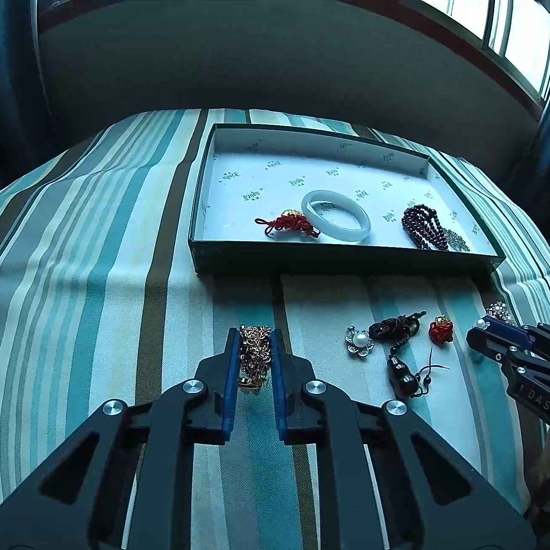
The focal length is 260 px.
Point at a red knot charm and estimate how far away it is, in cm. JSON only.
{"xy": [290, 223], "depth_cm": 21.4}
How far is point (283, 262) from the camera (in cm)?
18.3
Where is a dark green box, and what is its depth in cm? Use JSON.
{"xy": [340, 258], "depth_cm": 18.0}
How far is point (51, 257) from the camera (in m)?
0.186
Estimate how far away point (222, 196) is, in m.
0.246
